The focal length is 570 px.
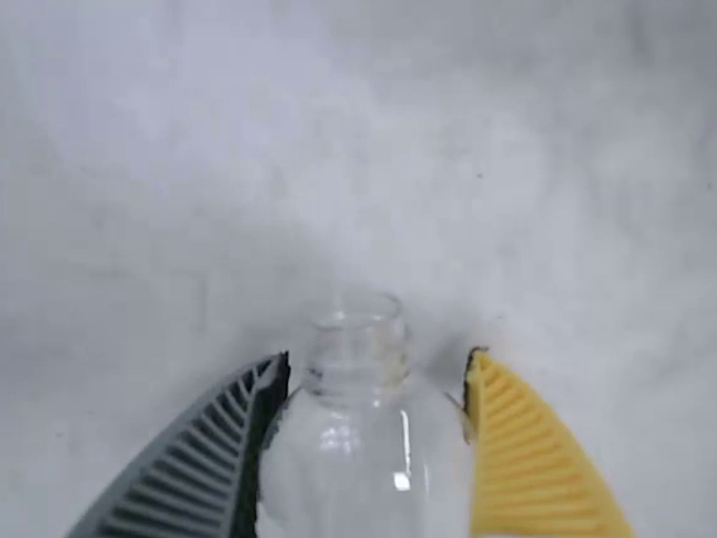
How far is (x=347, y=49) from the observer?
0.12 meters

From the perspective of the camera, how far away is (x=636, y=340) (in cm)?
13.7

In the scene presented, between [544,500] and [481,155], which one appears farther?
[481,155]

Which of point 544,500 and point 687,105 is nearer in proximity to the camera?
point 544,500

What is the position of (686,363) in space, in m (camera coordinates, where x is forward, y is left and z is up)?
(0.137, -0.078, -0.023)

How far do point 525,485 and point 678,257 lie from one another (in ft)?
0.24

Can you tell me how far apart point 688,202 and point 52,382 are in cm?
15.9

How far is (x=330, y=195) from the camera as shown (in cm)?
13.2

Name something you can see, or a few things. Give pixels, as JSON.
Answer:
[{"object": "clear bottle", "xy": [364, 445]}]

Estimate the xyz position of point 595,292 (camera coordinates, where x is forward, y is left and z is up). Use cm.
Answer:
(13.5, -5.6, -0.6)

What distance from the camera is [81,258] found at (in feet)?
0.45

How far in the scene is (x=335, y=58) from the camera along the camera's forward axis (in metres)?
0.12

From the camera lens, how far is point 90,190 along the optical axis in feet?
0.43

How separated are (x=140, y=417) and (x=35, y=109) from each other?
3.07 inches

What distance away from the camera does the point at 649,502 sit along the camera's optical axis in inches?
5.72

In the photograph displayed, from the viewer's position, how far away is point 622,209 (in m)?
0.13
